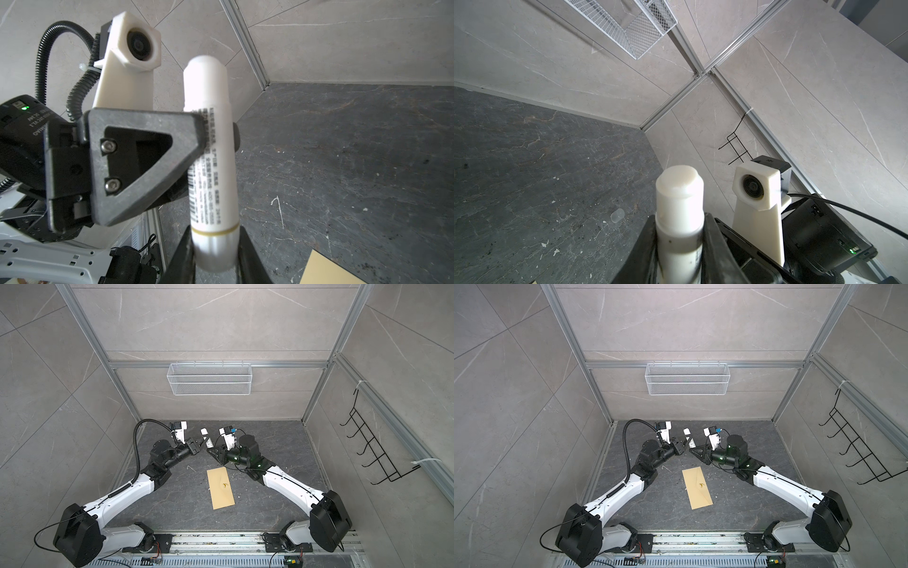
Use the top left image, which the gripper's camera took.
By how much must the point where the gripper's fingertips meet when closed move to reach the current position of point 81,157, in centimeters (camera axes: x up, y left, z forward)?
(4.2, 8.3, 0.4)

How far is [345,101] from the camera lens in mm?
429

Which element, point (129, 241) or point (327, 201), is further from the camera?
point (129, 241)

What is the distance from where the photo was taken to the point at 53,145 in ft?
0.310

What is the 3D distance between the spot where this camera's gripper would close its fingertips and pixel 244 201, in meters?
0.354

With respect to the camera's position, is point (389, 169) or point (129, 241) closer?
point (389, 169)

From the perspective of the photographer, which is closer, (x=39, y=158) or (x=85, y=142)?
(x=85, y=142)

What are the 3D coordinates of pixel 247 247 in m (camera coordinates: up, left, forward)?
(-0.046, -0.014, 0.074)

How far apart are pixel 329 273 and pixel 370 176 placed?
18.1cm

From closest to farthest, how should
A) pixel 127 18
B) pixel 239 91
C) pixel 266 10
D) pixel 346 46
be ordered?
pixel 127 18
pixel 346 46
pixel 266 10
pixel 239 91

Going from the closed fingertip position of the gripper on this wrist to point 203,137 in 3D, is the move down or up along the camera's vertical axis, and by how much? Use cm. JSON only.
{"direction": "up", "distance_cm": 5.3}

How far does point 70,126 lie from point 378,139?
0.482 metres

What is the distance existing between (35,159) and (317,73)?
68.6 centimetres

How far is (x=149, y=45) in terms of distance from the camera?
5.32 inches

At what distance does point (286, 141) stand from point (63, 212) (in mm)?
474

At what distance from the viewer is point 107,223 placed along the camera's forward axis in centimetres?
8.8

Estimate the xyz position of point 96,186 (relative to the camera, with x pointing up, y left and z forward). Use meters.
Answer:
(-0.024, 0.069, 0.092)

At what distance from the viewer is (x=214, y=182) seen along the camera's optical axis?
0.070 meters

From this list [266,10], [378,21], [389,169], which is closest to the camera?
[389,169]

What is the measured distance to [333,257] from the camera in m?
0.261

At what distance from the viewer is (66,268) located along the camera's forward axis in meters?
0.306

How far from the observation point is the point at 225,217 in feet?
0.229

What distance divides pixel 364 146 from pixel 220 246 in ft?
1.346

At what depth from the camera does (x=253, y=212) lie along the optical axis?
39.2cm

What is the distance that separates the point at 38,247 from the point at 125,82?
38.5cm

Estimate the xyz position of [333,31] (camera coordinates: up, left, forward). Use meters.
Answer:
(0.278, -0.312, 0.425)

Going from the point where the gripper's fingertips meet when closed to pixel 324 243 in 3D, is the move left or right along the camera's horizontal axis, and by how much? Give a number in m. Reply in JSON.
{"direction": "right", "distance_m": 0.189}
